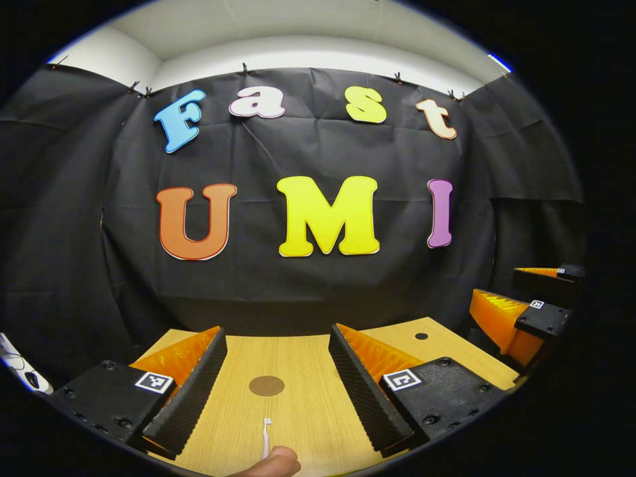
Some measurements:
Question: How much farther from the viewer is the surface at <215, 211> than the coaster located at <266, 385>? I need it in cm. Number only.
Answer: 24.2

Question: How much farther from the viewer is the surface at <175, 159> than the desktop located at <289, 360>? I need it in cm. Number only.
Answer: 9.0

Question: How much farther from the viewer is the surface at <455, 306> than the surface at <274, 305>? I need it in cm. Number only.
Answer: 14.8

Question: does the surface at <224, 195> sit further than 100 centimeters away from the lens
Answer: nope

